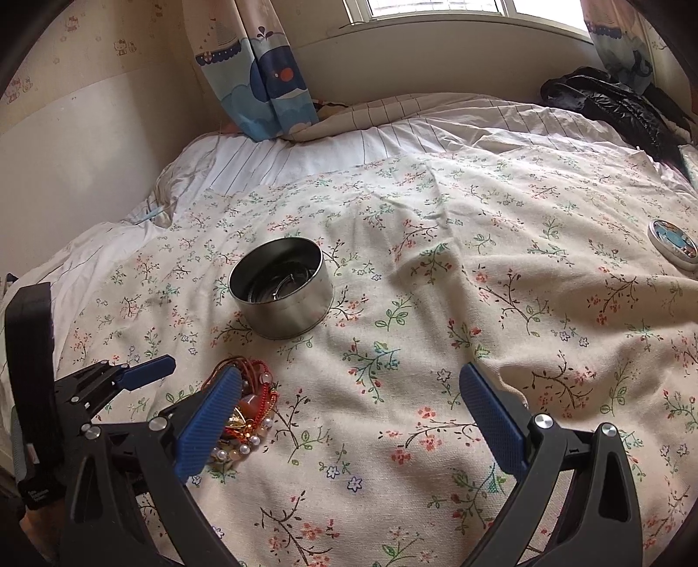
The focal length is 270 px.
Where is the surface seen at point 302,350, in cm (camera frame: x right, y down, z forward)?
(-4.1, 5.0, 22.6)

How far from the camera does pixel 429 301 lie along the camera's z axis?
214 millimetres

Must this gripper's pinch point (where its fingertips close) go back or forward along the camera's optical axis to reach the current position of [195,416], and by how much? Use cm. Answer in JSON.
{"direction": "back", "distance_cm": 5.9}

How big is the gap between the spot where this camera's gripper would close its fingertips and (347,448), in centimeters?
5.9

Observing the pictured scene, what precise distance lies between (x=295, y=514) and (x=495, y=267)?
9.05 inches

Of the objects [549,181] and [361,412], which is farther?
[549,181]

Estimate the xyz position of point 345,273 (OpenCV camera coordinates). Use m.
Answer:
(-0.005, -0.021, 0.290)

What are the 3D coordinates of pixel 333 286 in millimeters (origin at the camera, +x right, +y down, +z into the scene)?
(-18, -7, 285)

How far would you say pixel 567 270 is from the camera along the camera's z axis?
0.548 ft

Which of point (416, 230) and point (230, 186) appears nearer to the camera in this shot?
point (416, 230)

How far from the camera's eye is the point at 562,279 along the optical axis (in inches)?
6.57

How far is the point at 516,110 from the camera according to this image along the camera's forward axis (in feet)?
1.68

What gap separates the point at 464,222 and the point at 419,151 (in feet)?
1.26

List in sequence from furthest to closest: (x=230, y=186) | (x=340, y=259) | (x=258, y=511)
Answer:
(x=230, y=186) → (x=340, y=259) → (x=258, y=511)

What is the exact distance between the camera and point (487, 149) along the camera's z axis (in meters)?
0.47

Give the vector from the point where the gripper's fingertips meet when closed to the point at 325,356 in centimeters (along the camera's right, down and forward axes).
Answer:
(-2.2, 1.6, 8.8)

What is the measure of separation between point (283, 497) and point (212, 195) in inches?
27.74

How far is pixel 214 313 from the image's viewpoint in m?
0.28

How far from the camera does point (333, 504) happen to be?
115mm

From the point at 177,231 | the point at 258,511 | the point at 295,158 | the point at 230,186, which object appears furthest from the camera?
the point at 295,158

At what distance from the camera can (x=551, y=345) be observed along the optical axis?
0.15 m

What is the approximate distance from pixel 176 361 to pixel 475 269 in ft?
0.98

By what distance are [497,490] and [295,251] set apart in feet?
0.90

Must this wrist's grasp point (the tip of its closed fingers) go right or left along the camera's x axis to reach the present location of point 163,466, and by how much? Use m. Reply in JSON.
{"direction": "left", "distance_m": 0.049}

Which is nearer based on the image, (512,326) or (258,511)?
(258,511)

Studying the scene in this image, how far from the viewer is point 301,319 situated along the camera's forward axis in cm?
24.1

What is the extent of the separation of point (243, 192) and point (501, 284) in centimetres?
63.9
